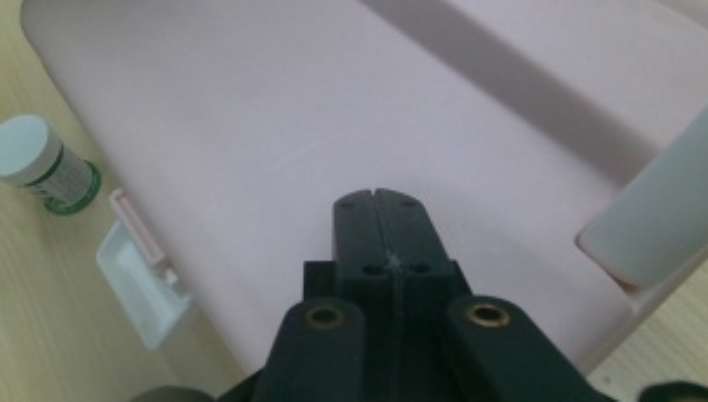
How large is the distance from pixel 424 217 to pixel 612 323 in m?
0.038

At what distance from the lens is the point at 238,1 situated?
0.157 m

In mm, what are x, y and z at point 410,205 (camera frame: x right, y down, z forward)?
(10, 1, 95)

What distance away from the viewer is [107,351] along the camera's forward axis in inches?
10.70

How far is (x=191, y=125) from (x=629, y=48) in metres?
0.105

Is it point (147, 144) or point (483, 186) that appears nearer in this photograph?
point (483, 186)

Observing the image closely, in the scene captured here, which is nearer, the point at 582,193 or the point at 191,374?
the point at 582,193

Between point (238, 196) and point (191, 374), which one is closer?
point (238, 196)

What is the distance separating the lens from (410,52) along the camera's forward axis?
132mm

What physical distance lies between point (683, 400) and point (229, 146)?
98 millimetres

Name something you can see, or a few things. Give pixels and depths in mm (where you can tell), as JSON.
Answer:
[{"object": "pink lid", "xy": [302, 76], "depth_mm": 132}, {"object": "white latch", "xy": [144, 280]}]

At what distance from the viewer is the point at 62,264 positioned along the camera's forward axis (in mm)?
299

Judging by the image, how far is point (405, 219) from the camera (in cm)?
9.0

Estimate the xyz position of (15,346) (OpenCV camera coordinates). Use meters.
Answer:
(-0.193, 0.083, 0.280)

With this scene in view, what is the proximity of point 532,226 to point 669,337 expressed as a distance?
0.191m

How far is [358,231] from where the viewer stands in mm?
86

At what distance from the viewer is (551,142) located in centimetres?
10.6

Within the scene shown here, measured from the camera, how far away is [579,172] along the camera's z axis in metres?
0.102
